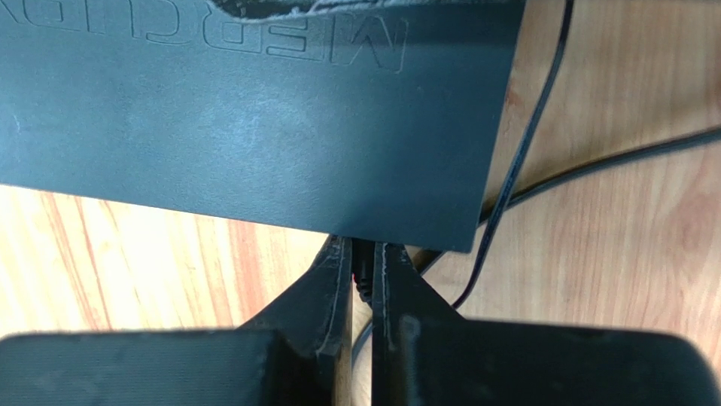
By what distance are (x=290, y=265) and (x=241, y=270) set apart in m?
0.02

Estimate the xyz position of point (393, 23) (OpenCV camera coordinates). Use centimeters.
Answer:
(0.7, -4.0, 10.6)

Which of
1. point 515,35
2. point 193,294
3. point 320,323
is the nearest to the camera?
point 320,323

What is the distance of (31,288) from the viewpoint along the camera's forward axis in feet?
0.58

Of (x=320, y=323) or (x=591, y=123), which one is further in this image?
(x=591, y=123)

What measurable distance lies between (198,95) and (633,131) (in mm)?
116

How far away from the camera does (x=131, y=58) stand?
0.372 ft

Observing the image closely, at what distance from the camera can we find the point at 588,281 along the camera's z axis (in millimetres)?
152

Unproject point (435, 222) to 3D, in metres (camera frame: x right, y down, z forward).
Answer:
(0.019, 0.005, 0.124)

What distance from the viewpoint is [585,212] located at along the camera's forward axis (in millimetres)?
143

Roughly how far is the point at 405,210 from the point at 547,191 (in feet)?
0.16

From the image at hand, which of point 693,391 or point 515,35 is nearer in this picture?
point 693,391

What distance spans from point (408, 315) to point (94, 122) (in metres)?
0.09

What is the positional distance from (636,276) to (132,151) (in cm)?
15.0

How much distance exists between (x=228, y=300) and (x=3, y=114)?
0.09 m

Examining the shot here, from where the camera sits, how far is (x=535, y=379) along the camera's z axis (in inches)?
1.26

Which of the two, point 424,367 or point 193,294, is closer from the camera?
point 424,367

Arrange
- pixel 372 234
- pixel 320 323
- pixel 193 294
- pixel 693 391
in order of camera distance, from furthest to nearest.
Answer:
pixel 193 294 → pixel 372 234 → pixel 320 323 → pixel 693 391

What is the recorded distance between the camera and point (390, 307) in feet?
0.29

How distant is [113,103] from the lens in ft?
0.39

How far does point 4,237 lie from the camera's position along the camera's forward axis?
0.17m

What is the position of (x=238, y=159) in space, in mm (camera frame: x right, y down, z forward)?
(-30, -11, 121)

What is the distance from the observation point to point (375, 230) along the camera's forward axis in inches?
4.96
